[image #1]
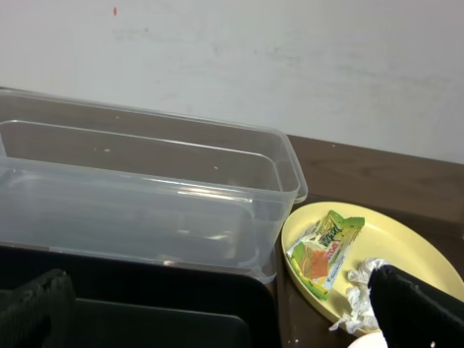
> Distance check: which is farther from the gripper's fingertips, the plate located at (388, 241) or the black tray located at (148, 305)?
the plate
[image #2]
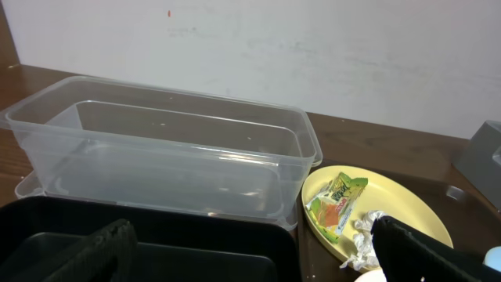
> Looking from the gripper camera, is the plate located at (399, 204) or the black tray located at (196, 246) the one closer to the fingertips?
the black tray
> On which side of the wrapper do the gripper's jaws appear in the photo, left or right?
left
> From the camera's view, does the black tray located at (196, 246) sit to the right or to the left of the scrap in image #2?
left
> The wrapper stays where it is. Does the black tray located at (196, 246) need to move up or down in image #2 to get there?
up
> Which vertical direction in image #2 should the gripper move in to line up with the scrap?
down
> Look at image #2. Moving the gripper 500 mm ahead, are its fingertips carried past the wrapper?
yes
